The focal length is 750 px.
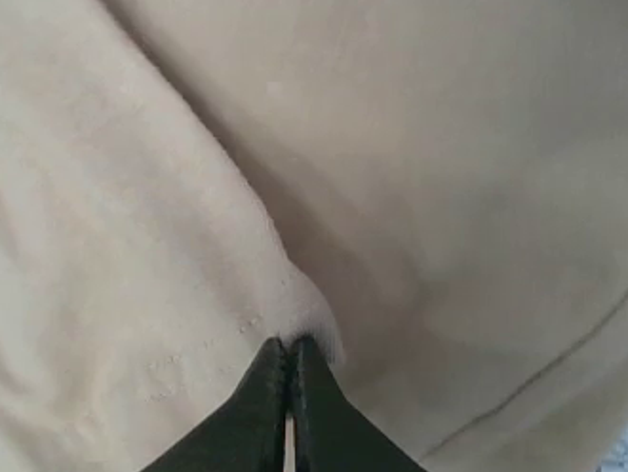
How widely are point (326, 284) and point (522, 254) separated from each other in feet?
0.137

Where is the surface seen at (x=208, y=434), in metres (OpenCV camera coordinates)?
(-0.013, 0.025, 0.093)

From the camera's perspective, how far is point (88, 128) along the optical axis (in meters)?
0.178

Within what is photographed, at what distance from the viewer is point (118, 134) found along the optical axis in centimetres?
17.5

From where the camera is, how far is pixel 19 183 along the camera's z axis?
188 millimetres

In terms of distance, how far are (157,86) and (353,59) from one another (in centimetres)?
4.5

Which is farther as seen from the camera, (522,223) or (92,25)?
(92,25)

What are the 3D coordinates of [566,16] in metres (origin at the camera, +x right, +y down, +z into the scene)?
(0.046, -0.040, 0.138)

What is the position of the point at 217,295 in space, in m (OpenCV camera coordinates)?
(-0.022, 0.014, 0.171)

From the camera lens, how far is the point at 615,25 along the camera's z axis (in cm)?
13.6

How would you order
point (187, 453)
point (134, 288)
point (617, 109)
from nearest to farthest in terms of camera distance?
1. point (187, 453)
2. point (617, 109)
3. point (134, 288)

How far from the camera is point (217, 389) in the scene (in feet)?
0.576

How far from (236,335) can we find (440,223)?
53 mm

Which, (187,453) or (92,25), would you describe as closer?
(187,453)

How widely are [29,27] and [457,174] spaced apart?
0.357 feet

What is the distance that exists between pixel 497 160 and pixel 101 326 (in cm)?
10.4

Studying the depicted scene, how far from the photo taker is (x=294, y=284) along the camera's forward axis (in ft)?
0.530

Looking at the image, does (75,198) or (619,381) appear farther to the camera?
(75,198)

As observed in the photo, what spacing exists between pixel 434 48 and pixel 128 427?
11.8cm

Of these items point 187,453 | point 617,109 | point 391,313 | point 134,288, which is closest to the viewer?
point 187,453

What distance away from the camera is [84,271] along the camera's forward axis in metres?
0.186

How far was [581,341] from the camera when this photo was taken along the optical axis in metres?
0.140

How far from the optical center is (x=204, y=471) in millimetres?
81
